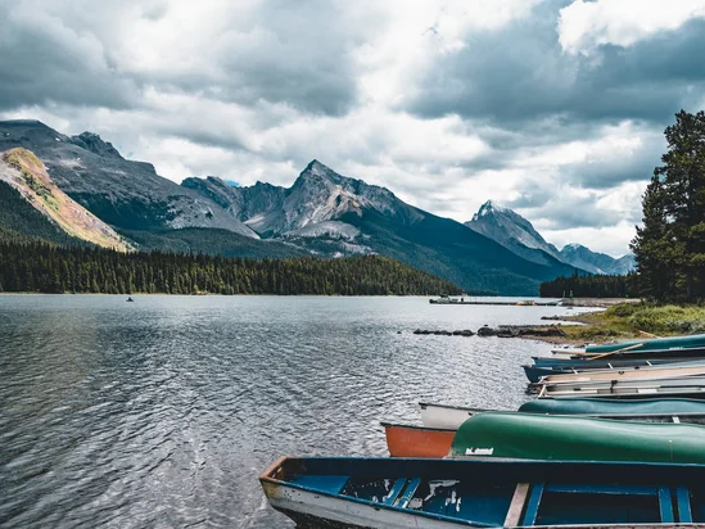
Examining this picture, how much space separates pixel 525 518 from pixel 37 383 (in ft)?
116

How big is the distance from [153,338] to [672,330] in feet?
205

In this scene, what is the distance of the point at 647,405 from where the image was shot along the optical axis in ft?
58.0

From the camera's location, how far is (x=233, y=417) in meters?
27.8

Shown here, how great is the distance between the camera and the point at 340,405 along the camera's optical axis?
3100 cm

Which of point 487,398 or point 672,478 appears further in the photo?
point 487,398

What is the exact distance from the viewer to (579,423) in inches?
514

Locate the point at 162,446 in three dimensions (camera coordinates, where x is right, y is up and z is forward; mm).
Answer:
(-8317, -7964, 22929)

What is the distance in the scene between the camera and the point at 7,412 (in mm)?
27653

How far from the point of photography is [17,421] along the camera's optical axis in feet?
85.3

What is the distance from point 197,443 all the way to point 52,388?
1646 centimetres

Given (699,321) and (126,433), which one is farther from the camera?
(699,321)

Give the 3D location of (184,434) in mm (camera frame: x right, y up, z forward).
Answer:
(-7937, -8042, 24702)

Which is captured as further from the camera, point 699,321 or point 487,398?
point 699,321

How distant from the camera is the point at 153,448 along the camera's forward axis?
74.0ft

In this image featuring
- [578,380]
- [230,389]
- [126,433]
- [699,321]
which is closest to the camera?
[126,433]

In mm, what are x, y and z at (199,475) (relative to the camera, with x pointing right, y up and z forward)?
(-5708, -7903, 19545)

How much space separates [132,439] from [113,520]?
27.9ft

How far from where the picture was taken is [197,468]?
66.6 feet

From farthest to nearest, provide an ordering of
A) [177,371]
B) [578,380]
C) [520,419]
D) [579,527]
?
1. [177,371]
2. [578,380]
3. [520,419]
4. [579,527]

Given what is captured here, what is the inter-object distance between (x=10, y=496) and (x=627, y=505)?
18.4 metres

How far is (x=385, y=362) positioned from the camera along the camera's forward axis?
49534mm

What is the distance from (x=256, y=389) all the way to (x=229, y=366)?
10875mm
